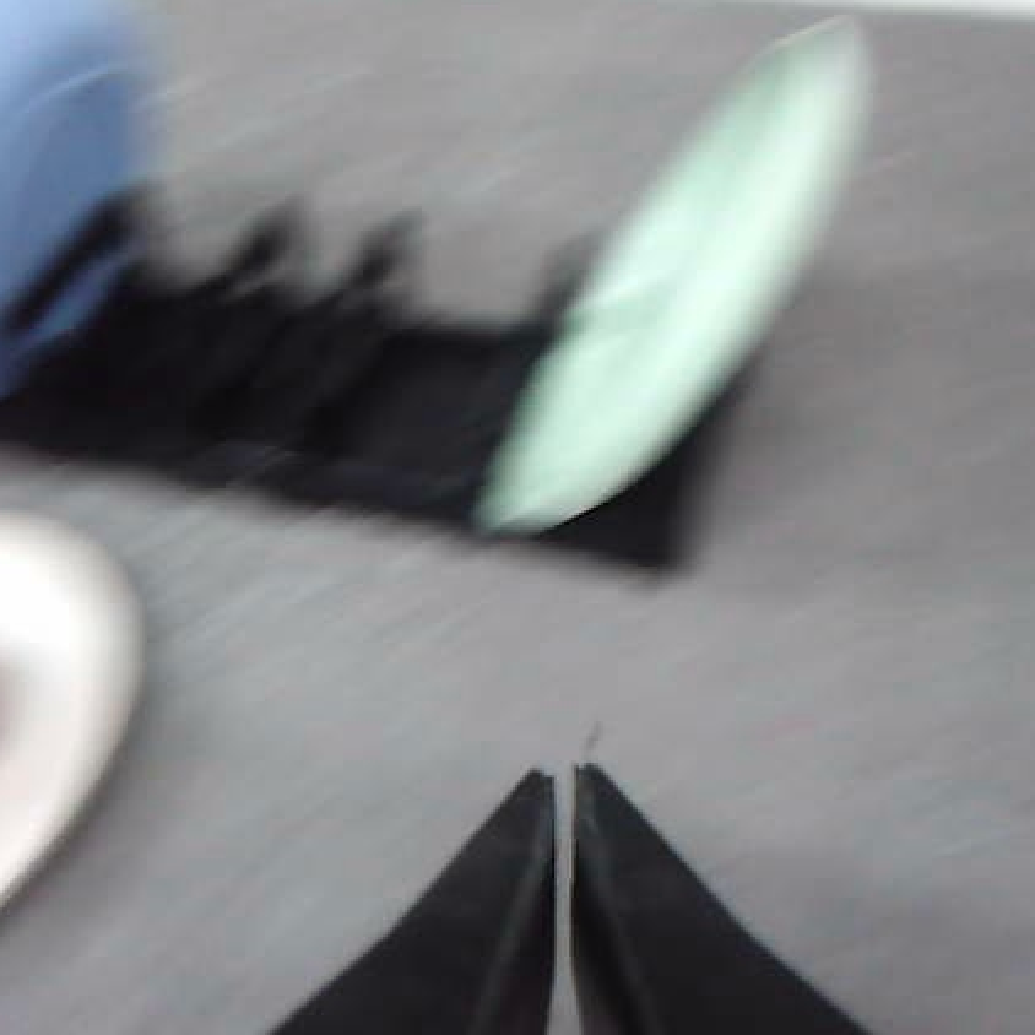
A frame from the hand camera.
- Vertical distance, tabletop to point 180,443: 2.3 cm
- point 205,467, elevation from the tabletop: 1.5 cm
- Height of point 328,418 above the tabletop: 2.0 cm
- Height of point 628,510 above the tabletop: 3.0 cm
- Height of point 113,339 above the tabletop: 1.7 cm
